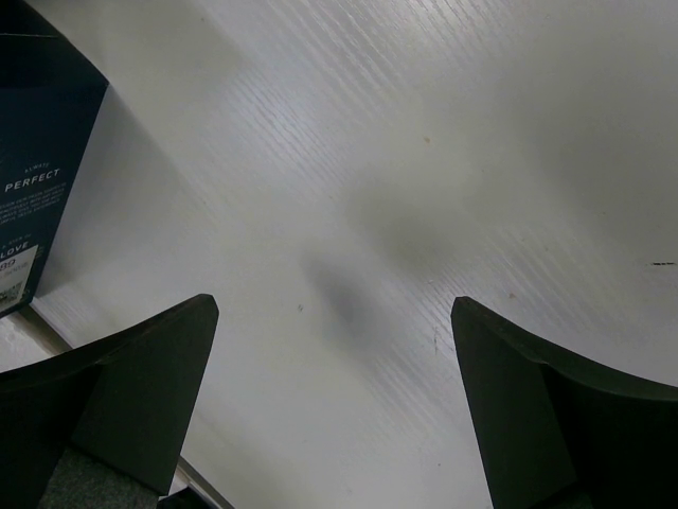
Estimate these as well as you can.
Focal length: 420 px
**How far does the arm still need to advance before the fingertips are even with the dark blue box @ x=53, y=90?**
8.6 cm

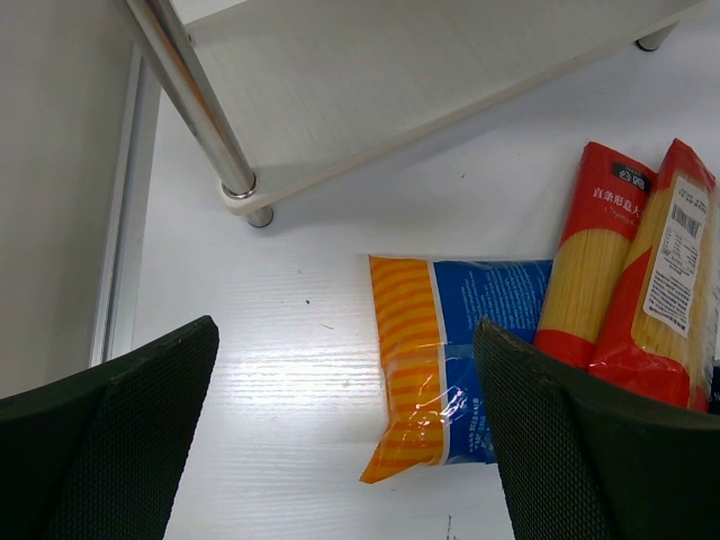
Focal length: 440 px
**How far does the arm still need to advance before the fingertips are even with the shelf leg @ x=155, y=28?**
13.4 cm

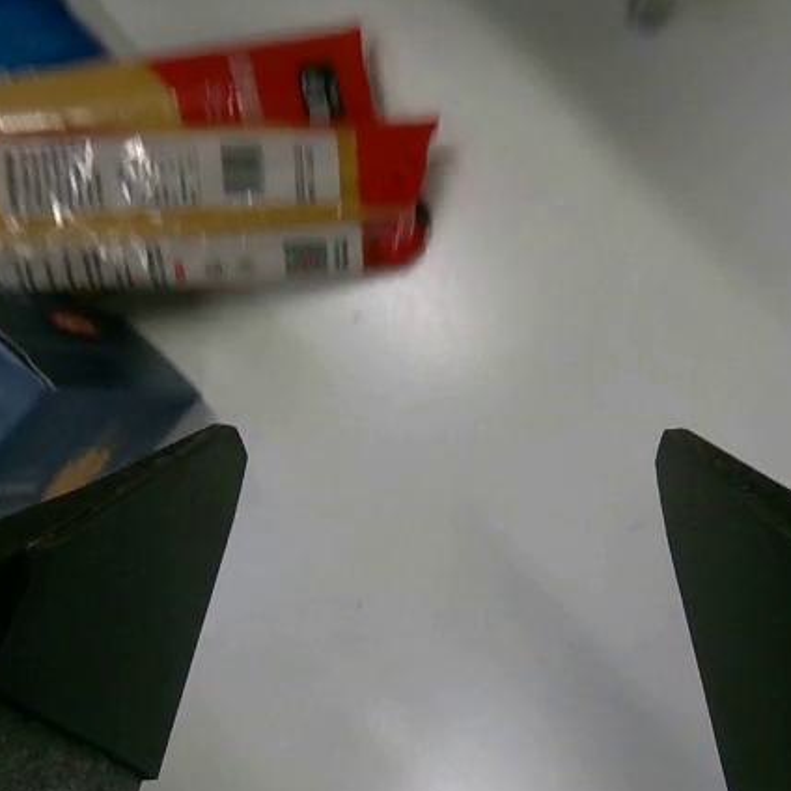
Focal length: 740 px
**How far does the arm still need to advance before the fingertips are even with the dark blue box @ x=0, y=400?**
8.5 cm

